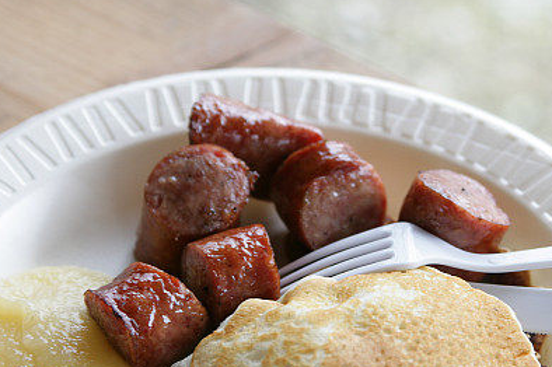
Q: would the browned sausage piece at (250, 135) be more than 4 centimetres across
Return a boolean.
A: false
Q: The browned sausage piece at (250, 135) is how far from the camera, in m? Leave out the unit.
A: 0.410
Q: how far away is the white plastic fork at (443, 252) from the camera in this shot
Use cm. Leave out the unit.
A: 39.1
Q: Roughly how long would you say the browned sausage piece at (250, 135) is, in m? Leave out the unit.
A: 0.040
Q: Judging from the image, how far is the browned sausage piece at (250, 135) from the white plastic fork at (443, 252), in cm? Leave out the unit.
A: 7.1
